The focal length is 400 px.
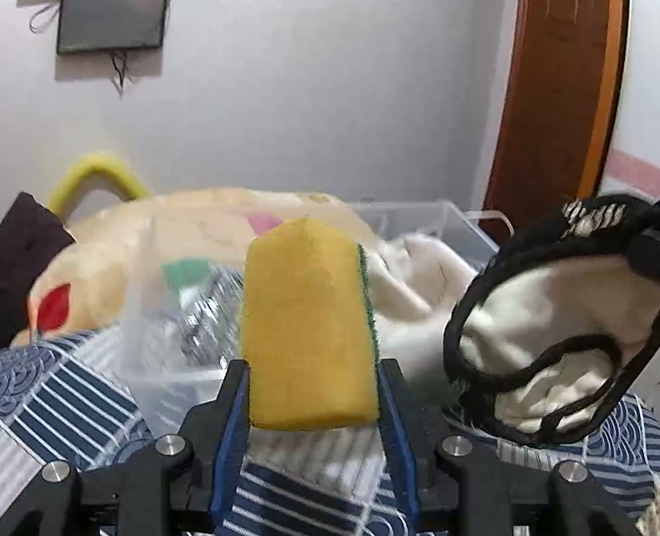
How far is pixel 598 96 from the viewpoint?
1493 mm

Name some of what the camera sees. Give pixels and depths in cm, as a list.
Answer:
- quilt (303,506): 18.2 cm
- sponge (309,326): 11.0 cm

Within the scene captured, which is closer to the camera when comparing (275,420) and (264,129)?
(275,420)

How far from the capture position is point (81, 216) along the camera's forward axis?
51.60 inches

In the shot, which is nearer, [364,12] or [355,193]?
[364,12]

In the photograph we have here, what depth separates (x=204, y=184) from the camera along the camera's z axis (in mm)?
1534

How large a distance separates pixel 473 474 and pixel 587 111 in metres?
2.144

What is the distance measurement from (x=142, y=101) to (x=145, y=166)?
256 millimetres

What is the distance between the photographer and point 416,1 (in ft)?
5.145

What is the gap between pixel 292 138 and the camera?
1.627 m

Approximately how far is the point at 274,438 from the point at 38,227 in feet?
2.367

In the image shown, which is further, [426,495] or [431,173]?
[431,173]

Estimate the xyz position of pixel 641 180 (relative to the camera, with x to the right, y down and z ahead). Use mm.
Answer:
(1026, -289, 976)

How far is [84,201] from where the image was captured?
129.4cm

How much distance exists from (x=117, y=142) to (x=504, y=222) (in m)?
2.054

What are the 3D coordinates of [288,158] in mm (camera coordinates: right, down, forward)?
(-176, -476, 1667)

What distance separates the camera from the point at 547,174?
1.869 metres

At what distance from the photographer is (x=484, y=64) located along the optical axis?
1.940 meters
